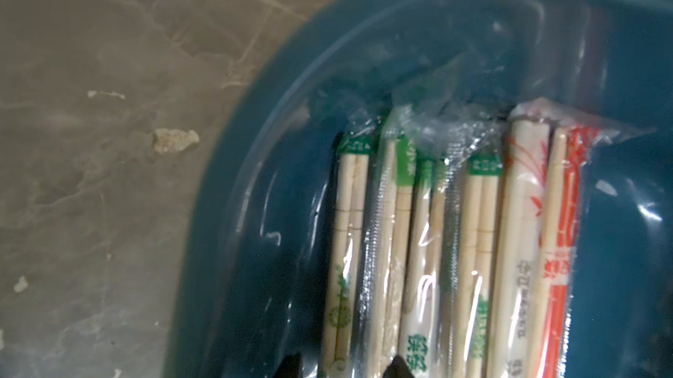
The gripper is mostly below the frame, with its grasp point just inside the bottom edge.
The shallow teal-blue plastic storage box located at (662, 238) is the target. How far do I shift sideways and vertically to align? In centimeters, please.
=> Right: 11.8cm, up: 2.5cm
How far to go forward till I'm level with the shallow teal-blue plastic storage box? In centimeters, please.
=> Approximately 3.2cm
